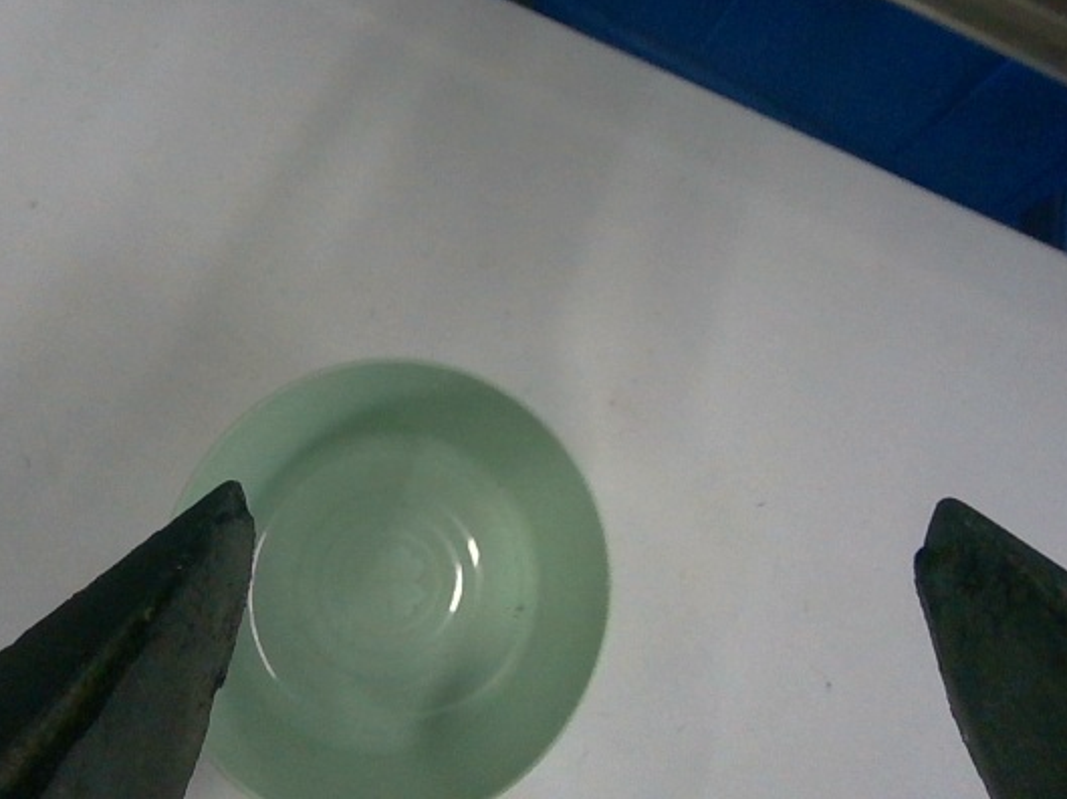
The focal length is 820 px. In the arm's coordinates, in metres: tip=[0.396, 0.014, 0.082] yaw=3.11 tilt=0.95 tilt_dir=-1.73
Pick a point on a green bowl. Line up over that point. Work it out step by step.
Green bowl: pixel (402, 567)
Where the gripper would land: (456, 619)
Error right in the picture ≈ -0.016 m
Error up in the picture ≈ 0.014 m
Picture right, in the arm's axes = (cos(yaw), sin(yaw)) = (cos(3.11), sin(3.11)) = (-1.000, 0.032)
Picture up, in the arm's axes = (-sin(yaw), cos(yaw)) = (-0.032, -1.000)
Move = error right × picture right + error up × picture up = -0.016 × (-1.000, 0.032) + 0.014 × (-0.032, -1.000) = (0.016, -0.015) m
New position = tip + move = (0.396, 0.014) + (0.016, -0.015) = (0.412, -0.001) m
Length of the move = √(0.016² + (-0.015)²) = 0.022 m
Lined up before moving (within 0.02 m)? 0.022 ≥ 0.02, so no
